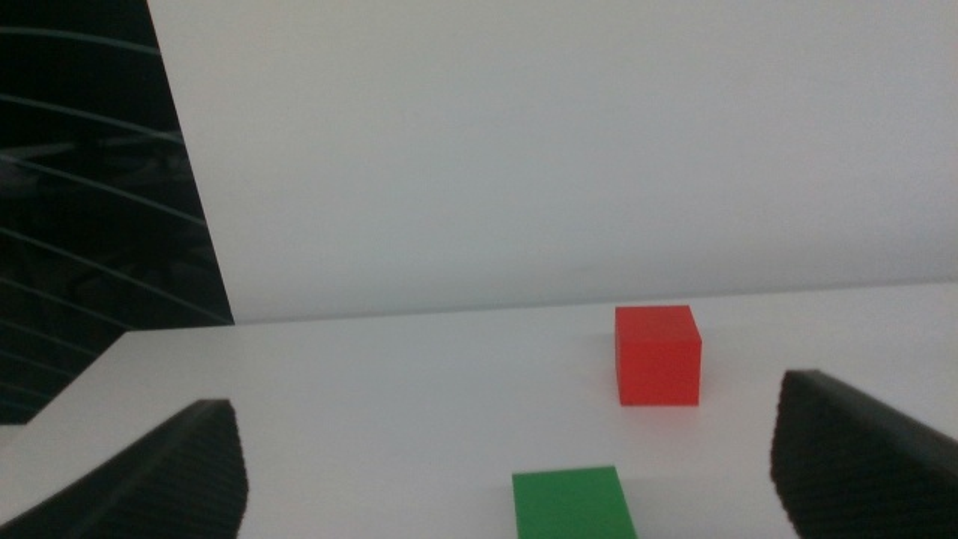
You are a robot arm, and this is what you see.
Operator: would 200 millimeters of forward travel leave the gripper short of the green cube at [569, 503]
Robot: No.
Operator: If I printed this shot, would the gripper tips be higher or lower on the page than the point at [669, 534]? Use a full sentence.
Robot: In the shot, the gripper tips appear higher than the point at [669, 534].
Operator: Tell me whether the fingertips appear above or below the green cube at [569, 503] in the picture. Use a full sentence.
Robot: The fingertips appear above the green cube at [569, 503] in the picture.
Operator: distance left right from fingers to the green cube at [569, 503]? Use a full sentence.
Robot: Seen from the wrist camera, the green cube at [569, 503] is offset from the fingertips by 3.6 centimeters to the right.
